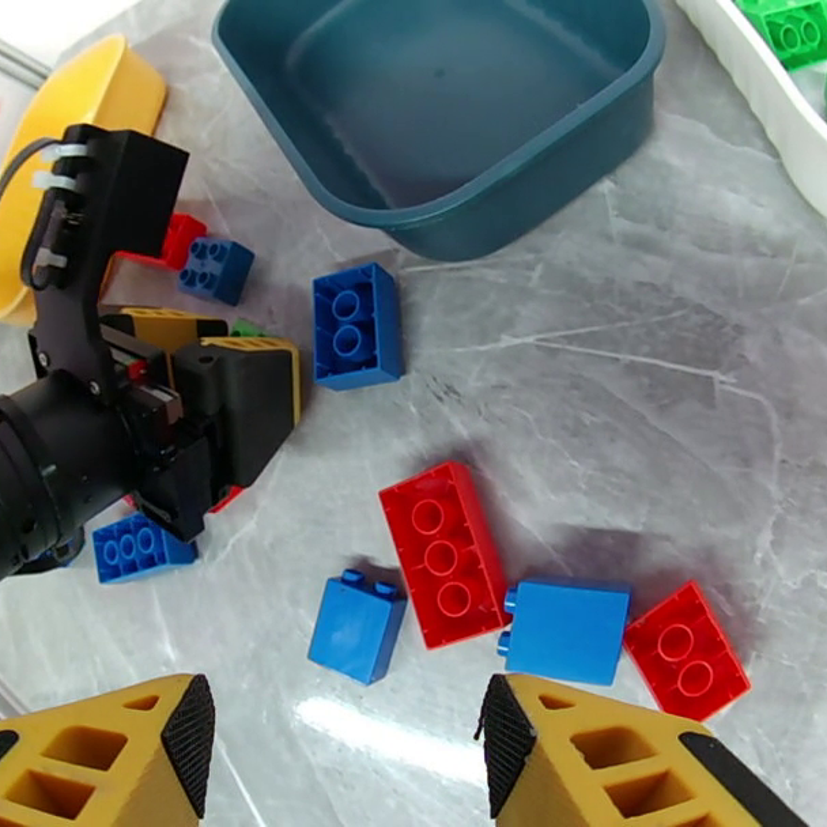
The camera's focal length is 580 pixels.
Query: Is the red brick at pixel (442, 554) on the left or right of the gripper as seen in the photo? Format: JSON
Result: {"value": "right"}
Query: Robot, how far forward along the approach axis is the red brick at pixel (442, 554) from your fingertips, in m? Format: JSON
Result: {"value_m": 0.104}
